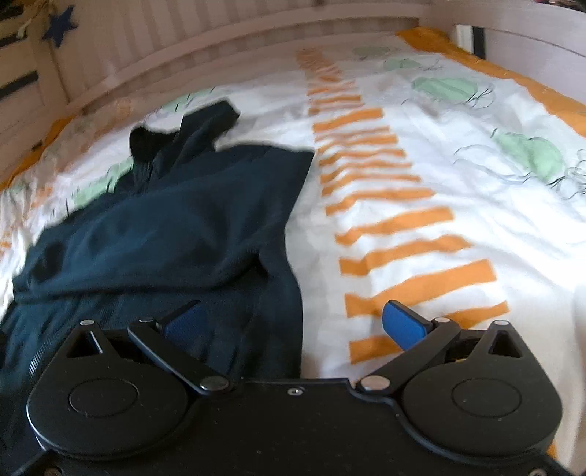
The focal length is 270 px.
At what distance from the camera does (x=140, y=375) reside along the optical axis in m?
0.053

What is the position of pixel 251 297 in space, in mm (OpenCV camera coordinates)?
(-26, 33, 153)

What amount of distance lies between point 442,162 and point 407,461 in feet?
0.844

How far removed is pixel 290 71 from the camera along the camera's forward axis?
26.31 inches

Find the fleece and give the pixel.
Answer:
(175, 227)

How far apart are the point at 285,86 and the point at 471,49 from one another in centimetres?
70.4

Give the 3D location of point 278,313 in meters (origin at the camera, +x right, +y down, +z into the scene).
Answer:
(-0.010, 0.039, 0.140)

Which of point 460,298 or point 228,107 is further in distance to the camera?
point 228,107

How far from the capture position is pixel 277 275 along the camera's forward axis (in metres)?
0.158

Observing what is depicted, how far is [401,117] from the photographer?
29.5cm

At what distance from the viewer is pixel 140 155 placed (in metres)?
0.366

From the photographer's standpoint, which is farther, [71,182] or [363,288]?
[71,182]

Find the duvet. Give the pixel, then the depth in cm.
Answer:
(439, 182), 20.6 cm

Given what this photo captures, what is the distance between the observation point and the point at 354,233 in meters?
0.185

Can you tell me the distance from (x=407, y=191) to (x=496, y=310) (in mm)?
118

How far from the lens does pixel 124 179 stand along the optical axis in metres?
0.354

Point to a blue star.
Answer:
(59,26)

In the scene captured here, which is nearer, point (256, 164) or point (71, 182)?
point (256, 164)

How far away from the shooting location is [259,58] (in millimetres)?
856

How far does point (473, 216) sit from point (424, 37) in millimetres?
909
